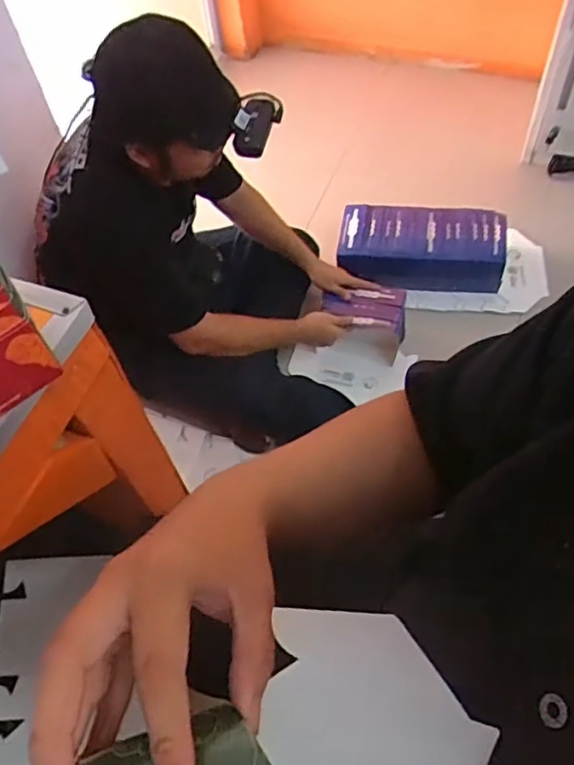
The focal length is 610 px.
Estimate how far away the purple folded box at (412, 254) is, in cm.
151.7
